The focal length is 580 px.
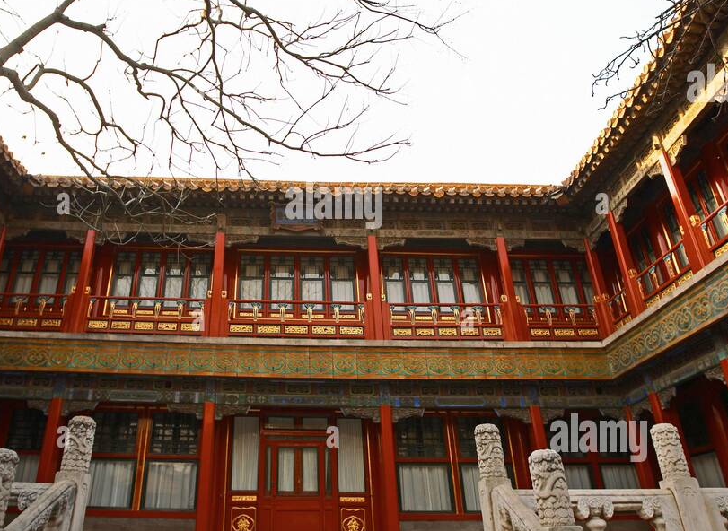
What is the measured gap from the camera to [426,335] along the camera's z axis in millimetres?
11232

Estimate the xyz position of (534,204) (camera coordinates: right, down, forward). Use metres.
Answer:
(3.48, -1.27, 12.01)

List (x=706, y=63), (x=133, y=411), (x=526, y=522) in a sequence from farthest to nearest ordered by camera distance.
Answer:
(x=133, y=411)
(x=706, y=63)
(x=526, y=522)

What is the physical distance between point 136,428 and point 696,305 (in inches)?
371

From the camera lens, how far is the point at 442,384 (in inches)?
418

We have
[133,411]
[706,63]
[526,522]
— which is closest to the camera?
[526,522]

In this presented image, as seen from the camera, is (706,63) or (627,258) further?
(627,258)

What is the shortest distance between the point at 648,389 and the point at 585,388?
1084mm

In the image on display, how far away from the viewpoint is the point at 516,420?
11.2m

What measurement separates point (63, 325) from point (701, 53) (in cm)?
1142

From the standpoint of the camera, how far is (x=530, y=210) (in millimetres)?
12169

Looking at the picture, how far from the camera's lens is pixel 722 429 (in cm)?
947

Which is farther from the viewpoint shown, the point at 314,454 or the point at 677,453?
the point at 314,454

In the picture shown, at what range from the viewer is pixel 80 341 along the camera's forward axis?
10022mm

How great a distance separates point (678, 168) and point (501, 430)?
18.5 ft

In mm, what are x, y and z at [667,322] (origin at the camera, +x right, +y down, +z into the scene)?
(4747, 884, 9364)

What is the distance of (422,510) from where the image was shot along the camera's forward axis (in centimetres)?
1029

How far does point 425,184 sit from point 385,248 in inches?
67.2

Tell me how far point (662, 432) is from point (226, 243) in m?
8.44

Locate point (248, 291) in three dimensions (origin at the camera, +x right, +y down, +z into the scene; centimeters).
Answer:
(-240, 52, 1182)

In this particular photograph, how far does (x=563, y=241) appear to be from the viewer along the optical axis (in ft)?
39.9

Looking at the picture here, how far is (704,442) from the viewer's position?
32.8 ft
